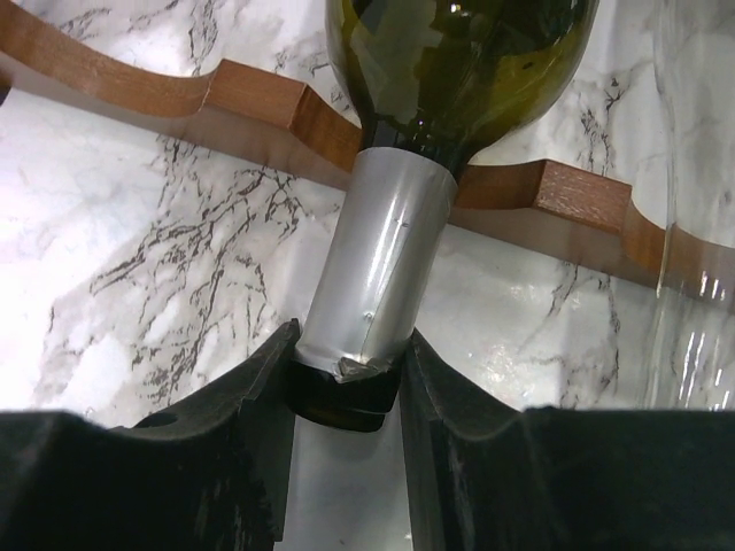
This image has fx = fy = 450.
depth from camera for the spot at pixel column 569, row 191
(A) 12cm
(B) 1cm
(C) 6cm
(D) 3cm
Answer: (A)
Quick check: how far is the spot at pixel column 540, row 352 from the spot at pixel column 416, row 243?
(A) 3cm
(B) 4cm
(C) 7cm
Answer: (C)
Depth reading at the spot at pixel column 416, row 243?
(A) 19cm
(B) 12cm
(C) 7cm
Answer: (B)
How do the spot at pixel column 609, row 426 and the spot at pixel column 488, row 352 compare, which is closer to the camera?
(A) the spot at pixel column 609, row 426
(B) the spot at pixel column 488, row 352
Answer: (A)
Checking: how far is the spot at pixel column 540, row 352 from my camera right now?
(A) 5cm
(B) 9cm
(C) 16cm
Answer: (C)
What distance is the spot at pixel column 152, row 226 from the camera at?
(A) 16cm
(B) 29cm
(C) 53cm
(D) 9cm
Answer: (A)
In this picture, how far from the camera is the spot at pixel column 31, row 484?
(A) 4cm
(B) 2cm
Answer: (A)
I want to know how far the spot at pixel column 152, row 226 is from the spot at pixel column 488, row 352.
(A) 13cm
(B) 9cm
Answer: (A)
